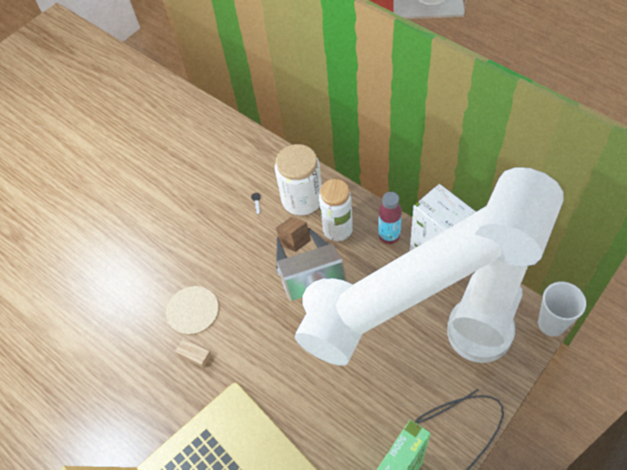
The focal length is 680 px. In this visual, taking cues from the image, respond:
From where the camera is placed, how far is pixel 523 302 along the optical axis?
1.288 meters

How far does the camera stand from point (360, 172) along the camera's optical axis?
2094 mm

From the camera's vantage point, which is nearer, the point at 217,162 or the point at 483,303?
the point at 483,303

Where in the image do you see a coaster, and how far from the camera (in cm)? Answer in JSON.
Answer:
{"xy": [192, 310], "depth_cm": 133.0}

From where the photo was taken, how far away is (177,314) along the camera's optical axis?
1.327 m

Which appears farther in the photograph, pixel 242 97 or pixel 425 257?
pixel 242 97

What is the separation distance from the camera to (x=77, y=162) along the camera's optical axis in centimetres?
154.7

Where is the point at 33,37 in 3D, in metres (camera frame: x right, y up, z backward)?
(-0.710, 0.501, -1.771)

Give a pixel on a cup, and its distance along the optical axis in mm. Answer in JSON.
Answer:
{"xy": [562, 306], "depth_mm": 1245}

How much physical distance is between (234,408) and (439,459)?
14.39 inches

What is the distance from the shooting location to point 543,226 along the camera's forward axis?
0.878m

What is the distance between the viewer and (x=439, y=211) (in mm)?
1206

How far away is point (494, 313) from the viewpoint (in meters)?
1.109

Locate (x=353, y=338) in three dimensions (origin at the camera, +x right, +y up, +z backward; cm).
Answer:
(5.9, -15.4, -102.2)

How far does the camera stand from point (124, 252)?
141.5 centimetres

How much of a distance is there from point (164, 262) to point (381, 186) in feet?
2.850

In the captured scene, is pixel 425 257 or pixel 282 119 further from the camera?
pixel 282 119

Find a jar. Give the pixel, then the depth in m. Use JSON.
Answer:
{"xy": [336, 210], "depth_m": 1.288}

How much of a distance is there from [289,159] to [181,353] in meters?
0.419

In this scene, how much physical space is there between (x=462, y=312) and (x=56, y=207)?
890mm
